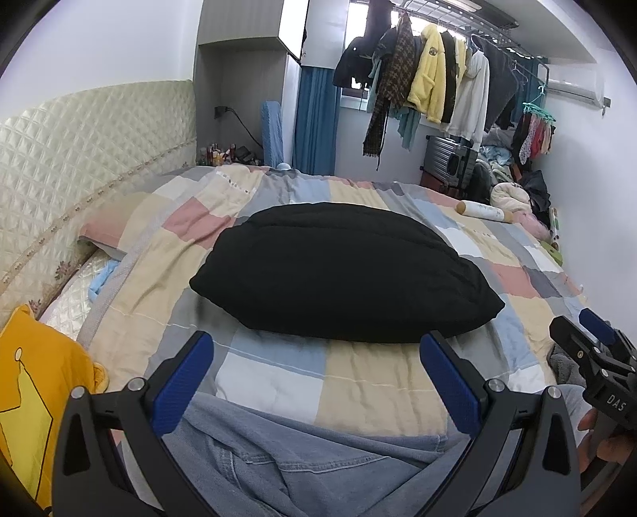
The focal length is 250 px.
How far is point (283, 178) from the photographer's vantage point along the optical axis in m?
1.019

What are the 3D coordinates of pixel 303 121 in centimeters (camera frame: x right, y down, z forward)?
(-11.3, -129.1, 198.8)

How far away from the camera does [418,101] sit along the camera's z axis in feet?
3.716

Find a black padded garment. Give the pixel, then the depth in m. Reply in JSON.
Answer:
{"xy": [342, 271], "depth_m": 0.383}

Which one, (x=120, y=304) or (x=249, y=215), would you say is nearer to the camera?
(x=120, y=304)

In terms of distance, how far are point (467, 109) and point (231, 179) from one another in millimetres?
1586

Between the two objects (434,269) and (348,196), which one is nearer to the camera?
(434,269)

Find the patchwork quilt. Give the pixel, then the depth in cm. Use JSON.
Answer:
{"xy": [358, 382], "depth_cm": 35.4}

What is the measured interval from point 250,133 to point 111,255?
4.064 feet

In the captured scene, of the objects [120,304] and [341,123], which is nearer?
[120,304]

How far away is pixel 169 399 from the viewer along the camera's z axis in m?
0.063

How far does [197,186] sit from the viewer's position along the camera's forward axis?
73.3cm

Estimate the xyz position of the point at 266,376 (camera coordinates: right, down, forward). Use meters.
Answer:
(-0.076, 0.178, 0.349)

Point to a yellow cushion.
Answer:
[36,398]

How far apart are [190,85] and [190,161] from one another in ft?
1.368

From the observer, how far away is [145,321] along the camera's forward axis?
377mm

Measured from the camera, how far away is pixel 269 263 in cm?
37.8

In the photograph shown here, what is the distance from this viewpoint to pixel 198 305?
42.1 centimetres

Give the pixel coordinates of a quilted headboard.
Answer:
(80, 159)

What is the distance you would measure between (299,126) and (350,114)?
0.503m

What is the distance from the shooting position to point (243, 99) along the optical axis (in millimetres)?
1282
